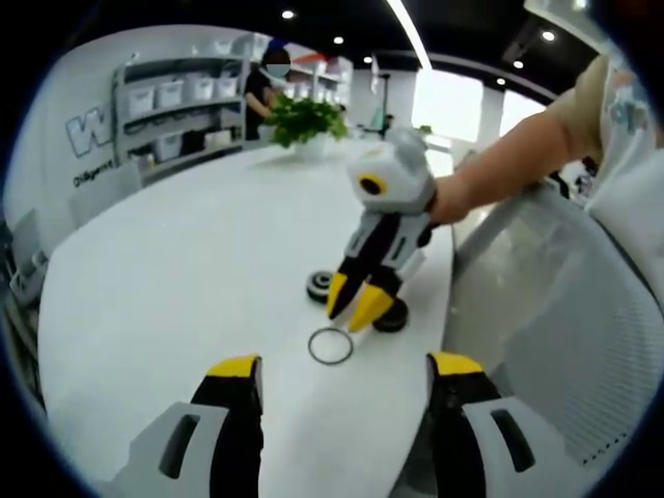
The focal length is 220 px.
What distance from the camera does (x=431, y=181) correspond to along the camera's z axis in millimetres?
201

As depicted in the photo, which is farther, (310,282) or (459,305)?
(459,305)

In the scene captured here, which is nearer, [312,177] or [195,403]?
[195,403]

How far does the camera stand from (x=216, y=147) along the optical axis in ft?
6.337

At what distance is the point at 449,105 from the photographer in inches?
139.86

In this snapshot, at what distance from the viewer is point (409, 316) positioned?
0.809ft

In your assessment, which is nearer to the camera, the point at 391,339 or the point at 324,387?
the point at 324,387

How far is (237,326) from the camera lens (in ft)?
0.723

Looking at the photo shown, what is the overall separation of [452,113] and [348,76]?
7.819 feet

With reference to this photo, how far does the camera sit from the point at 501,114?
10.215 feet

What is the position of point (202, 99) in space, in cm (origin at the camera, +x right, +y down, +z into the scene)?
(-135.7, -153.7, 144.8)

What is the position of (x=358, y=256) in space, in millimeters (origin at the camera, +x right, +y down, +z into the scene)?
(19, 2, 232)

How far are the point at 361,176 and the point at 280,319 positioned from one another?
174 millimetres

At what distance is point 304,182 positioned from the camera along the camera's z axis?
641mm

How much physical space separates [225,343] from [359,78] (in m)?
5.458

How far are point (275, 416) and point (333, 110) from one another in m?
0.953

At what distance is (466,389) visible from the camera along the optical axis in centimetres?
6.7
